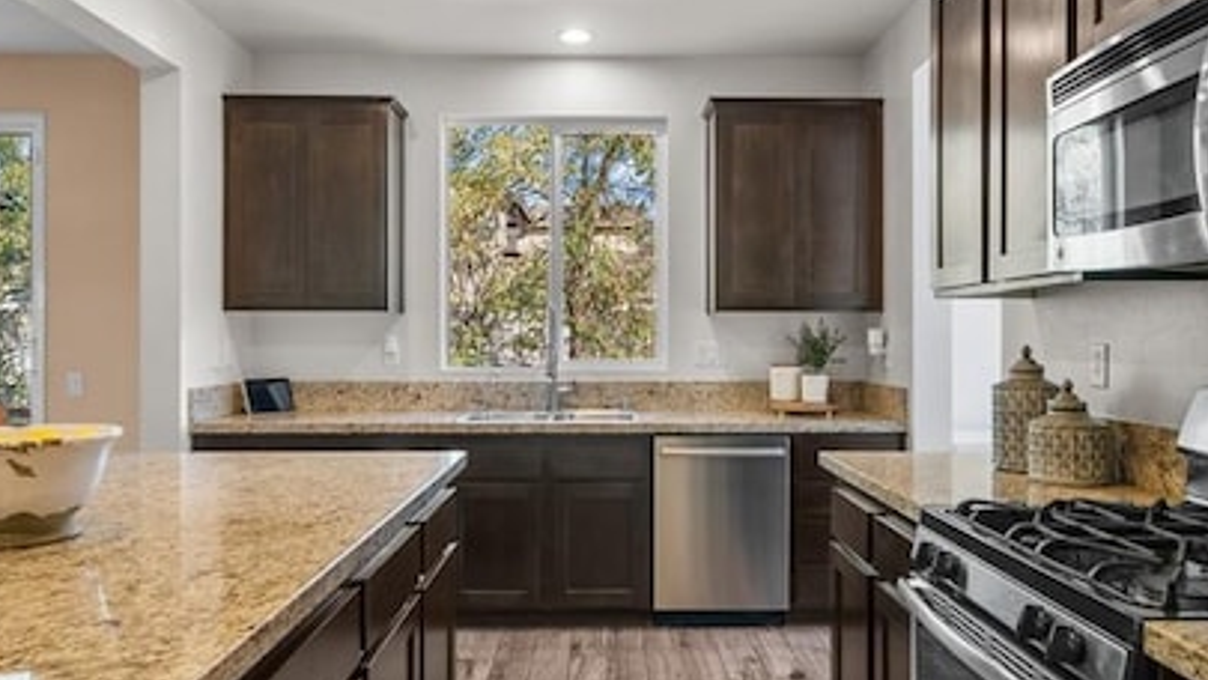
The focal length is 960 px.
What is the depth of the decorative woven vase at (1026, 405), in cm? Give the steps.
Edges: (1035, 356), (995, 469)
Physical size ≈ 31.3 cm
Size in pixels = √((1035 − 995)² + (469 − 356)²) = 120 px
Distance from the camera = focal length × physical size / size in pixels = 960 × 31.3 / 120 = 250.4 cm
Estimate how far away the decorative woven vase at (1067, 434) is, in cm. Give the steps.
Edges: (1067, 379), (1067, 487)
Physical size ≈ 25.8 cm
Size in pixels = 487 − 379 = 108 px
Distance from the camera = focal length × physical size / size in pixels = 960 × 25.8 / 108 = 229.3 cm
